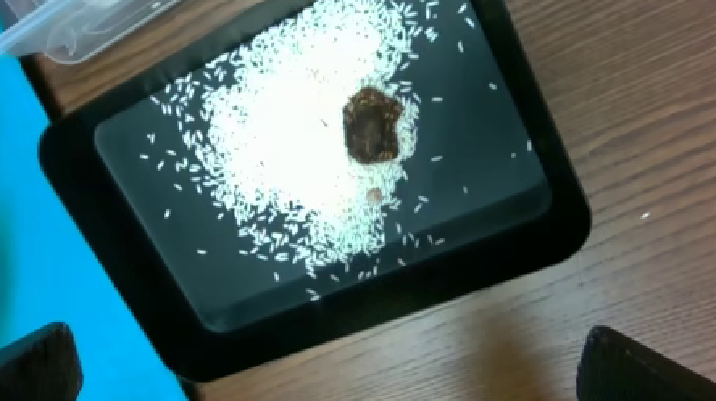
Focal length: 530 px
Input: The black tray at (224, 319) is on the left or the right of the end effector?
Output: Left
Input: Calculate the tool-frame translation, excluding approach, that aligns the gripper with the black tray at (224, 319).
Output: 7.3 centimeters to the left, 18.3 centimeters down
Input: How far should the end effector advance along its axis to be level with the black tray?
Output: Around 21.7 centimeters
